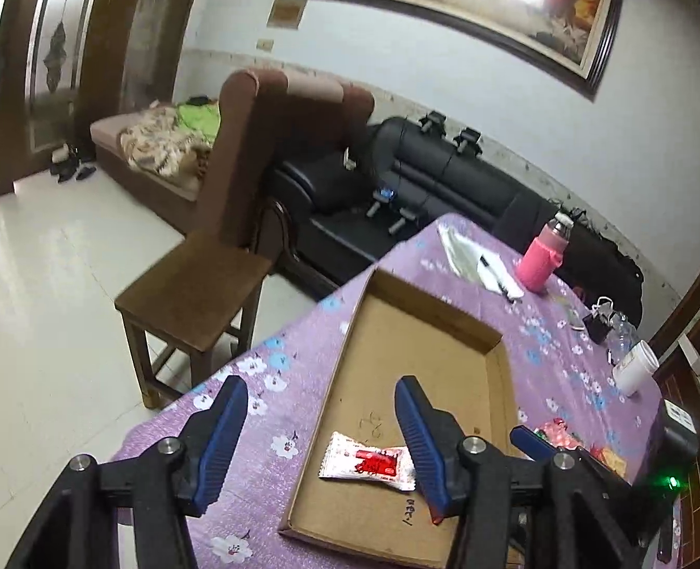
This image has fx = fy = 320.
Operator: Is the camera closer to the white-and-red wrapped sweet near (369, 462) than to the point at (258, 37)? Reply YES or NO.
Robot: YES
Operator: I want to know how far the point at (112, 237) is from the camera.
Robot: About 1358 millimetres
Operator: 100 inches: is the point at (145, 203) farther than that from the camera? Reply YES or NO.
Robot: NO
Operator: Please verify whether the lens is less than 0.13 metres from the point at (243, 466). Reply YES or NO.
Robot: NO
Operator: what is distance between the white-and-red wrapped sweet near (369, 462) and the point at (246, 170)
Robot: About 1266 millimetres
